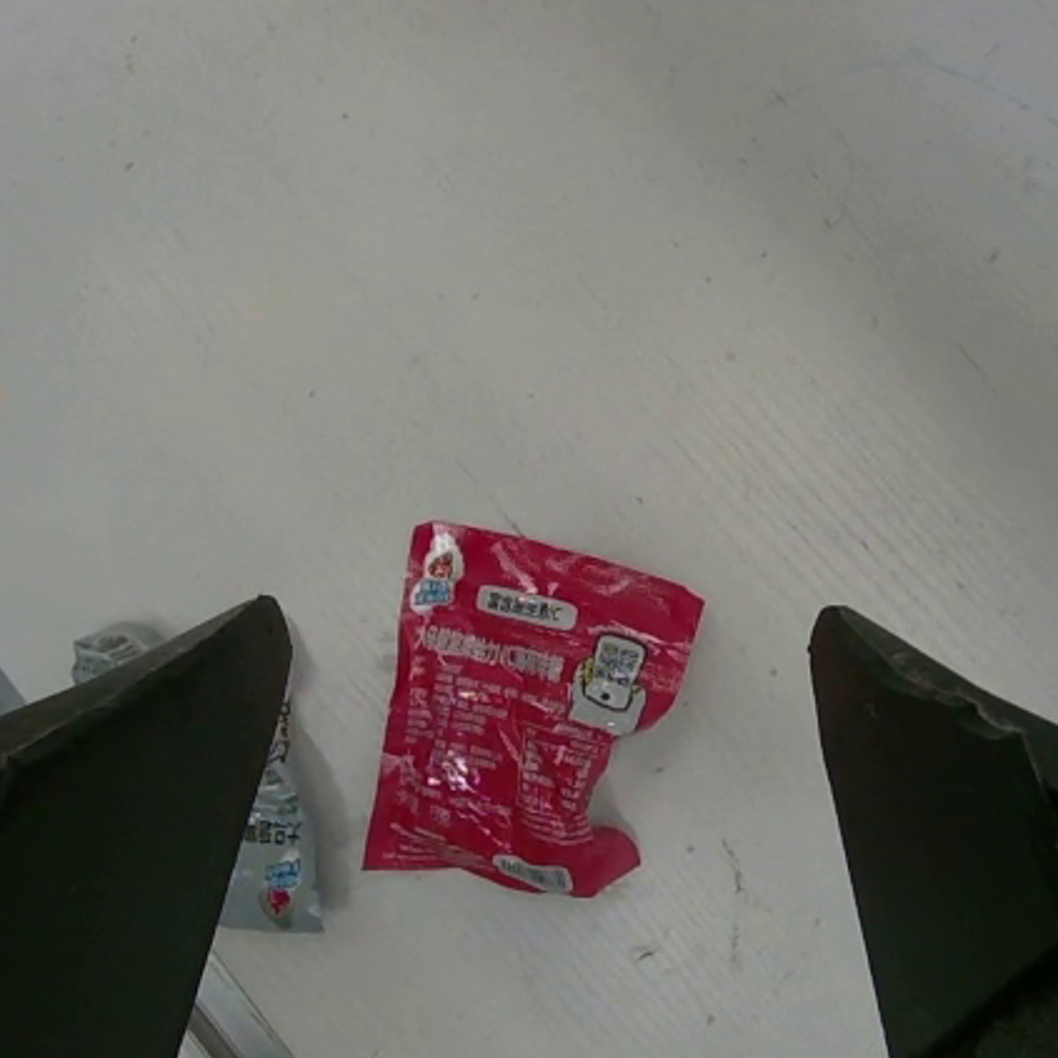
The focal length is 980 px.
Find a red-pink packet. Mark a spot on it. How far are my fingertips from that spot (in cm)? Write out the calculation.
Where the fingertips would meet: pixel (547, 629), depth: about 14.9 cm
Red-pink packet: pixel (526, 731), depth: about 27.4 cm
Forward = object depth - fingertip depth = 27.4 - 14.9 = 12.5 cm
Right of the fingertips: about -1.1 cm
Down from the fingertips: about 4.3 cm
Distance = sqrt(forward^2 + right^2 + down^2) = sqrt(12.5^2 + (-1.1)^2 + 4.3^2) = 13.3 cm
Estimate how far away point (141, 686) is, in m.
0.10
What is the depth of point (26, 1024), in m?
0.08
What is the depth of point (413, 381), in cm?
29.8
